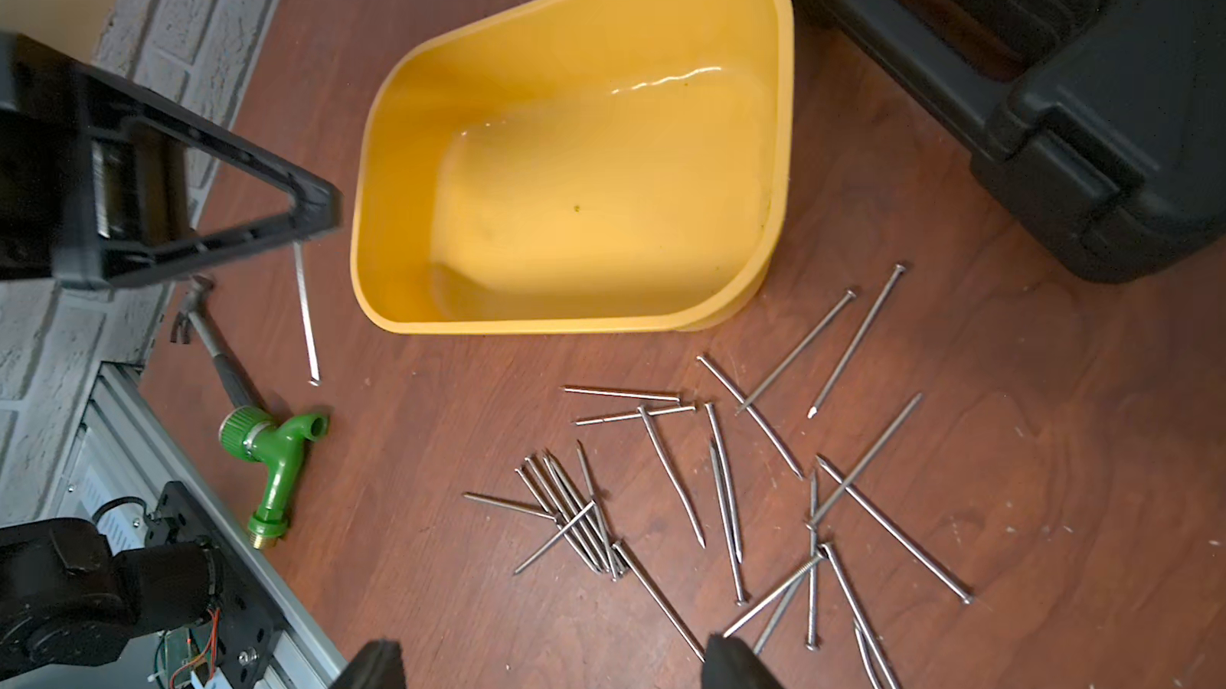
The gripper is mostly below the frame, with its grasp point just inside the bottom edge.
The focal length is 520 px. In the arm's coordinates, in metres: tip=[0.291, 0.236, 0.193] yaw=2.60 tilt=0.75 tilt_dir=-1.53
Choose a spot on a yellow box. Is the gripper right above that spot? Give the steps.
Yellow box: at (573, 184)
Spot straight below the gripper: (723, 542)
Gap right in the image ≈ -0.080 m
Gap up in the image ≈ 0.190 m
Image right, in the arm's axes = (cos(yaw), sin(yaw)) = (cos(2.60), sin(2.60)) = (-0.857, 0.516)
Image up, in the arm's axes = (-sin(yaw), cos(yaw)) = (-0.516, -0.857)
Move = gap right × image right + gap up × image up = -0.080 × (-0.857, 0.516) + 0.190 × (-0.516, -0.857) = (-0.029, -0.204) m
Target = tip + move = (0.291, 0.236) + (-0.029, -0.204) = (0.262, 0.032) m
Length of the move = √((-0.029)² + (-0.204)²) = 0.206 m
Lined up (within 0.02 m)? 0.206 ≥ 0.02, so no
